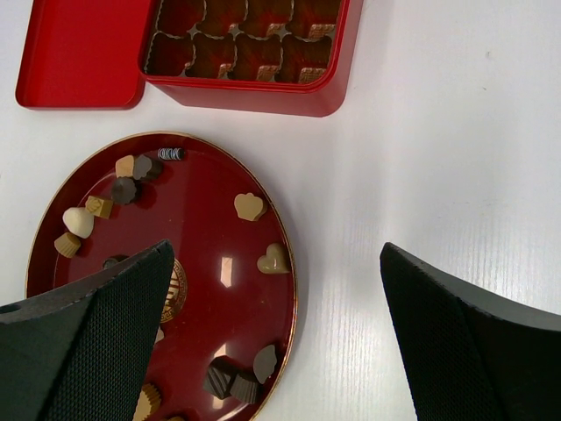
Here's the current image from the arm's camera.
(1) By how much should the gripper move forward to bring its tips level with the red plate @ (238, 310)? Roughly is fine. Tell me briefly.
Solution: Around 5 centimeters to go.
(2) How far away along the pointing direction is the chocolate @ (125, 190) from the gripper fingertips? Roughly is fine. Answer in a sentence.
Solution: I'd say 15 centimeters.
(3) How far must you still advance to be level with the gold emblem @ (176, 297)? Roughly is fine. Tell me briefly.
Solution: Still 6 centimeters.
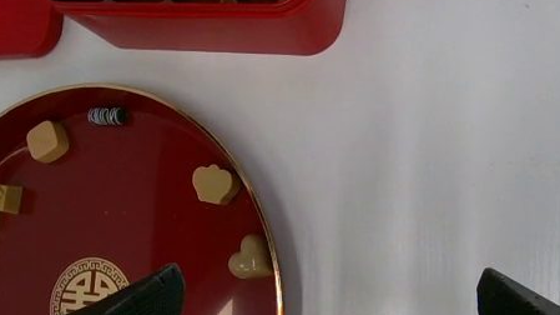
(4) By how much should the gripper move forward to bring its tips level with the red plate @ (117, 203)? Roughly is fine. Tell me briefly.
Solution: Around 14 centimeters to go.
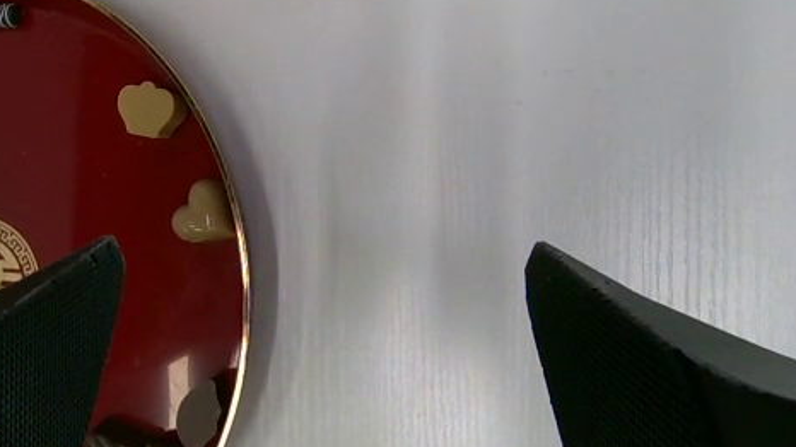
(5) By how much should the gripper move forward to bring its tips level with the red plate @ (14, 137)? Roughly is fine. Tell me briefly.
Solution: Around 14 centimeters to go.
